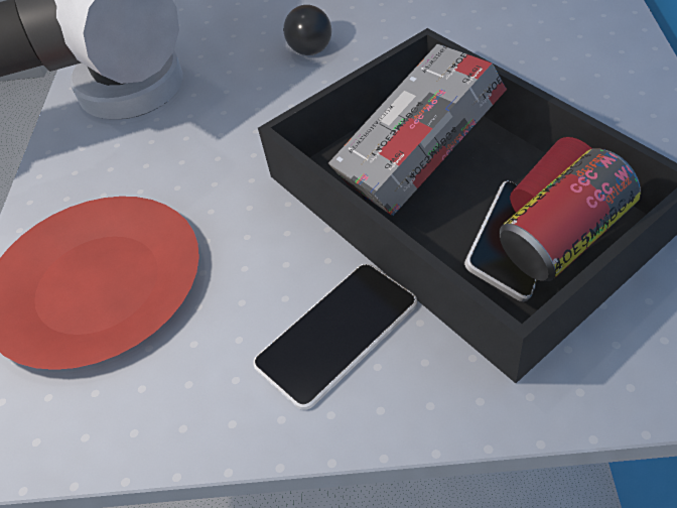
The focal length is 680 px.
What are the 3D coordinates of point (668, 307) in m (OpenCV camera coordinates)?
(0.315, 0.052, 0.635)

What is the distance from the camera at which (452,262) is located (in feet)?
2.29

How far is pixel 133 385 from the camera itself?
655 millimetres

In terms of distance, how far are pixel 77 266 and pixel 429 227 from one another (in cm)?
38.3

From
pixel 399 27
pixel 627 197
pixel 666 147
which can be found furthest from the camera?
pixel 399 27

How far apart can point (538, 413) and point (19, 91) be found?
8.356 ft

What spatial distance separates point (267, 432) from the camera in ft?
1.99

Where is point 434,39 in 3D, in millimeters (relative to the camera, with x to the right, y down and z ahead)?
(118, -262, 829)

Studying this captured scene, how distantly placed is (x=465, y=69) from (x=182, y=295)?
36.6cm

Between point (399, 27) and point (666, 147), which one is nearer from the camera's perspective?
point (666, 147)

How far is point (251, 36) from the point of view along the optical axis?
101.0cm

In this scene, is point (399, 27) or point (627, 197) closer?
point (627, 197)

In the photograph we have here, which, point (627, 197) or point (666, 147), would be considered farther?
point (666, 147)

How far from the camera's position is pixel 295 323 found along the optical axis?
667 mm

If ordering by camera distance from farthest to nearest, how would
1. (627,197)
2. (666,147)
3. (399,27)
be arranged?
(399,27)
(666,147)
(627,197)

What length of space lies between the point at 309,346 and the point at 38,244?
340 mm

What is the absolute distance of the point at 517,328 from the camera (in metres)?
0.56

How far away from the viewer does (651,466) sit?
1.19m

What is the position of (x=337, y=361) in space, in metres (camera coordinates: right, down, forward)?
(0.000, 0.100, 0.634)

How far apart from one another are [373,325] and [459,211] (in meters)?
0.17

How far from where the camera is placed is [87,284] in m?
0.74

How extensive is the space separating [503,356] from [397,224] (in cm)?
20.7

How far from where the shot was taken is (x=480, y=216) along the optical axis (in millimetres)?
733
